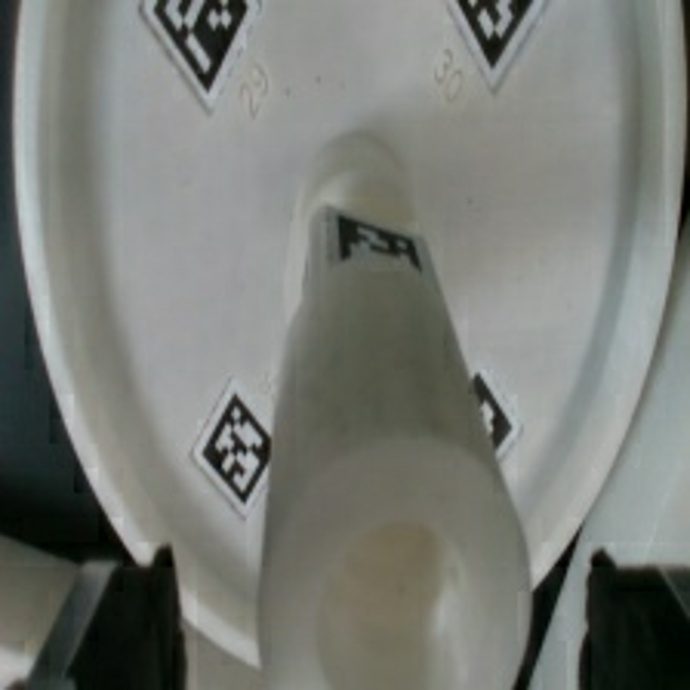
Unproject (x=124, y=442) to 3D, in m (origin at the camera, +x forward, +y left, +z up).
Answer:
(0.170, 0.078, -0.020)

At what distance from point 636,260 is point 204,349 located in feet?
0.49

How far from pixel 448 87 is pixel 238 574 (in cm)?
12.8

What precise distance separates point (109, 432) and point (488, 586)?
0.14 m

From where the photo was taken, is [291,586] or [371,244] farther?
[371,244]

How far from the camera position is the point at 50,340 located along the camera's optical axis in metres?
0.16

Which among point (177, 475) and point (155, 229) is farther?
point (177, 475)

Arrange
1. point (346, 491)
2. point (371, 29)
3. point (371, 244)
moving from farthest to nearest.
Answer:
point (371, 29) → point (371, 244) → point (346, 491)

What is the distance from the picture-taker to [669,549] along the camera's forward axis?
17.0cm

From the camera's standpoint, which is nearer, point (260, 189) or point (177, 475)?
point (260, 189)

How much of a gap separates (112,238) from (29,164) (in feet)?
0.09

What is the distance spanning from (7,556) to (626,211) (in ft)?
0.78

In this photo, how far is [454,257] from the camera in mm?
166

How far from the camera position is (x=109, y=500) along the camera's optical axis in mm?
168

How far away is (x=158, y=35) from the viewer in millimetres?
145

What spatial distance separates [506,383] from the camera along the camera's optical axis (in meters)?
0.18

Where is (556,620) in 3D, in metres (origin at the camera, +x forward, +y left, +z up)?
(0.207, -0.087, -0.067)

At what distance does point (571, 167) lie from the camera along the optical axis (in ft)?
0.53

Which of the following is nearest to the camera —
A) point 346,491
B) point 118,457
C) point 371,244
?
point 346,491

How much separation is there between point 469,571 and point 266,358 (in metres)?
0.11

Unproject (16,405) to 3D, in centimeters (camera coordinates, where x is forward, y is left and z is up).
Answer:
(17.7, 12.1, -1.3)

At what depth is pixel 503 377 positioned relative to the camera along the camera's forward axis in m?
0.18

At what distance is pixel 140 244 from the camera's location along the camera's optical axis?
16.1cm
